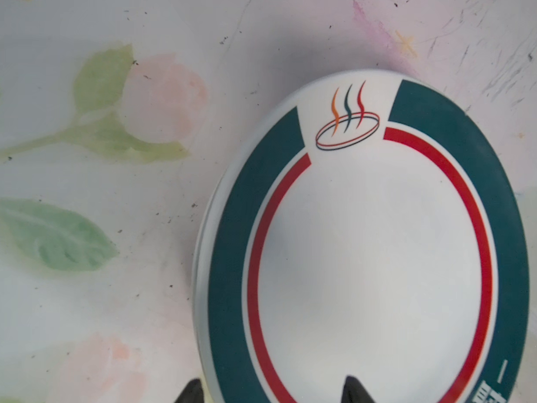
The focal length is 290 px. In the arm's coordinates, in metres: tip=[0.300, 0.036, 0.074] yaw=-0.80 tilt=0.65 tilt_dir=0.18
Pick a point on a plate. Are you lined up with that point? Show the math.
Plate: at (361, 265)
Spot straight below the gripper: (241, 359)
Offset right in the picture ≈ 0.080 m
Offset up in the picture ≈ 0.031 m
Picture right, in the arm's axes = (cos(yaw), sin(yaw)) = (cos(-0.80), sin(-0.80)) = (0.697, -0.717)
Picture up, in the arm's axes = (-sin(yaw), cos(yaw)) = (0.717, 0.697)
Move = offset right × picture right + offset up × picture up = 0.080 × (0.697, -0.717) + 0.031 × (0.717, 0.697) = (0.078, -0.036) m
Goal = tip + move = (0.300, 0.036) + (0.078, -0.036) = (0.378, 0.000) m
Distance to move = √(0.078² + (-0.036)²) = 0.086 m
Lined up (within 0.02 m)? 0.086 ≥ 0.02, so no
